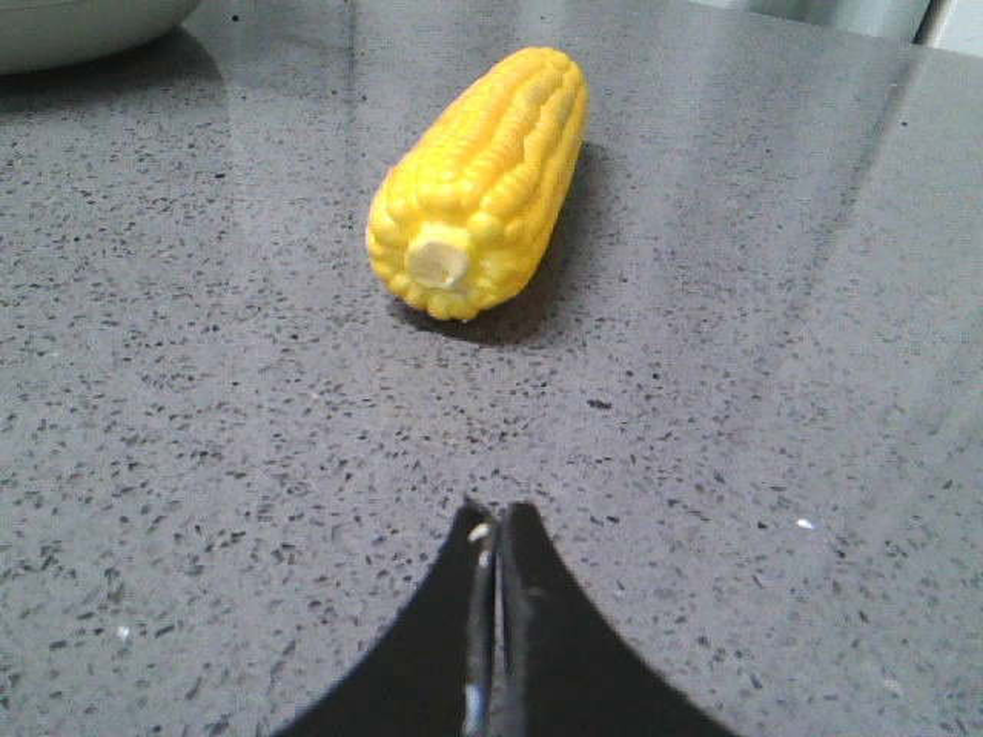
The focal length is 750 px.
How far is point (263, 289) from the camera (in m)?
0.222
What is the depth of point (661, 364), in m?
0.218
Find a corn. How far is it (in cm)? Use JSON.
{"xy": [484, 175], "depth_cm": 19.4}
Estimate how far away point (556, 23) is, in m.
0.491
